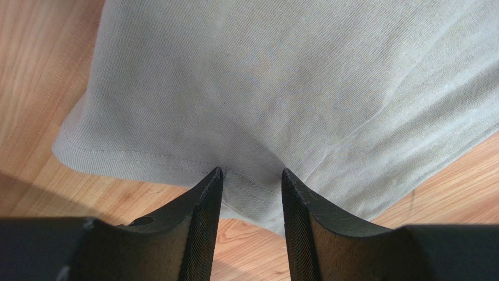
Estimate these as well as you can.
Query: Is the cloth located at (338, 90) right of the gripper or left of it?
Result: right
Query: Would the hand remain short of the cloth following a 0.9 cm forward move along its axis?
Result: yes
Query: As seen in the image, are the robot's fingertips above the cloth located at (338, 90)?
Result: no
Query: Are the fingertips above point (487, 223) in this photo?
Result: yes
